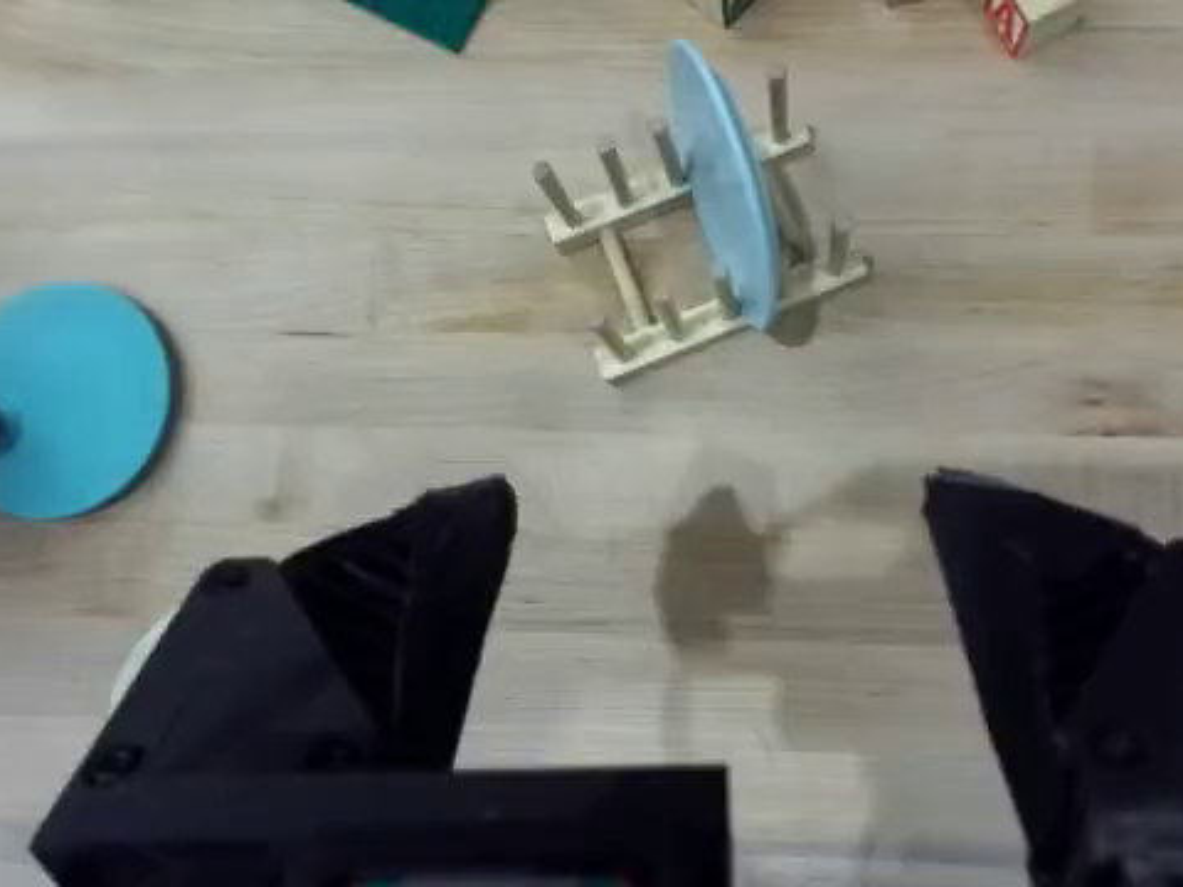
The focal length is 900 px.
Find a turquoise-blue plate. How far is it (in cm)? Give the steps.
Pixel: (65, 392)
Edges: (22, 519), (94, 284)
Size in the image = √((94 − 22)² + (519 − 284)²) = 246 px
Physical size ≈ 11.7 cm
Distance = focal length × physical size ÷ size in the image = 900 × 11.7 ÷ 246 = 42.8 cm
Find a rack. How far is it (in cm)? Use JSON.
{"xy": [651, 259], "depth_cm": 42.0}
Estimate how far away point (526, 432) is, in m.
0.415
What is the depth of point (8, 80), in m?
0.466
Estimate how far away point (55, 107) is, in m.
0.461
